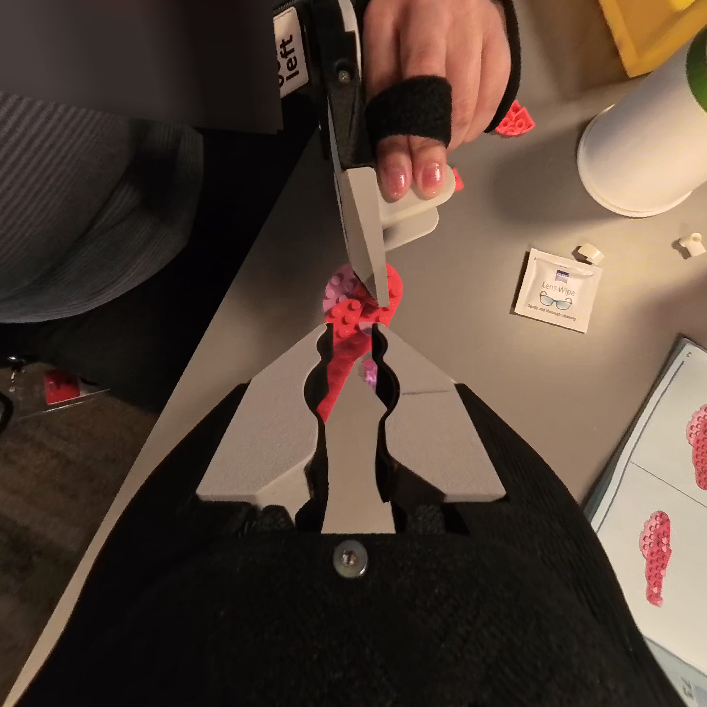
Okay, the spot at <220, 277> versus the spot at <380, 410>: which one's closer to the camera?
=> The spot at <380, 410>.
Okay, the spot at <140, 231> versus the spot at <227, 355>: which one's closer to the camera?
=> The spot at <227, 355>.
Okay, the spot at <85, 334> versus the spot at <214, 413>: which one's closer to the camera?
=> The spot at <214, 413>.
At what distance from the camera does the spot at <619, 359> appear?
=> Approximately 8.6 inches.
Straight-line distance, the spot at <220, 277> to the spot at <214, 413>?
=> Approximately 11.5 inches.
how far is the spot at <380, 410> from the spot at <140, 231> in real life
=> Approximately 10.5 inches.
